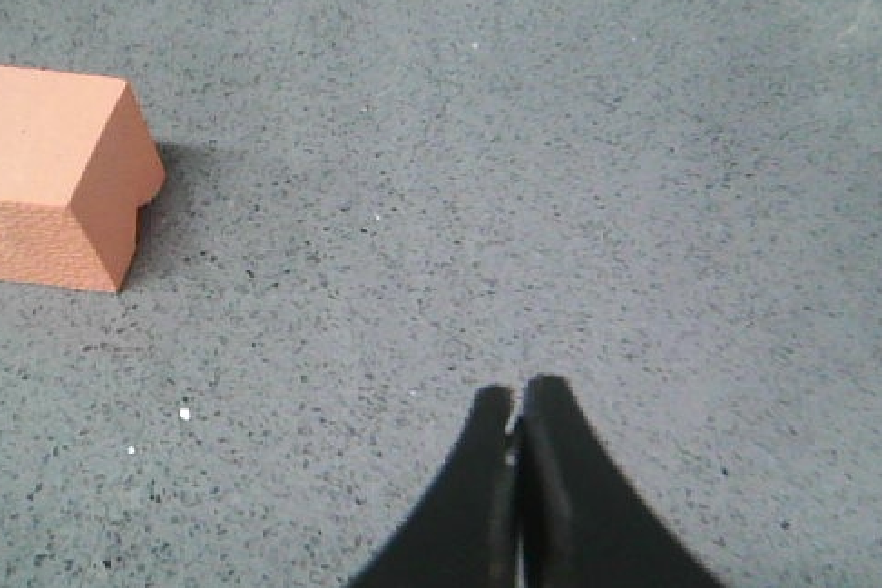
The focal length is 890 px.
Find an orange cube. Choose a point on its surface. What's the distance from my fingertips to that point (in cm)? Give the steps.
Where the fingertips would meet: at (541, 451), depth: about 11.7 cm
Orange cube: at (49, 153), depth: about 32.1 cm
Ahead = object depth - fingertip depth = 32.1 - 11.7 = 20.4 cm
Right of the fingertips: about -17.0 cm
Down from the fingertips: about -5.1 cm
Straight-line distance = sqrt(ahead^2 + right^2 + down^2) = sqrt(20.4^2 + (-17.0)^2 + (-5.1)^2) = 27.0 cm
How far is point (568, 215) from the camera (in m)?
0.401
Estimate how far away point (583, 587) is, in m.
0.070
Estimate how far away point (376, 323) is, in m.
0.360
